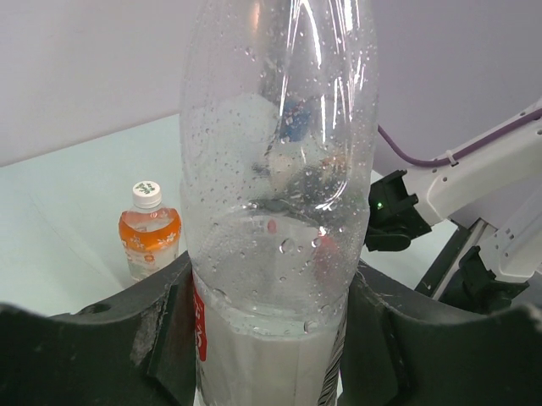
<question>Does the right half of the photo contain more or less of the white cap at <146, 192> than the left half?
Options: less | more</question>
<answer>less</answer>
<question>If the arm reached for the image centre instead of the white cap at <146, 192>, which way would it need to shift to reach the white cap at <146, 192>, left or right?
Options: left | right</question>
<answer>left</answer>
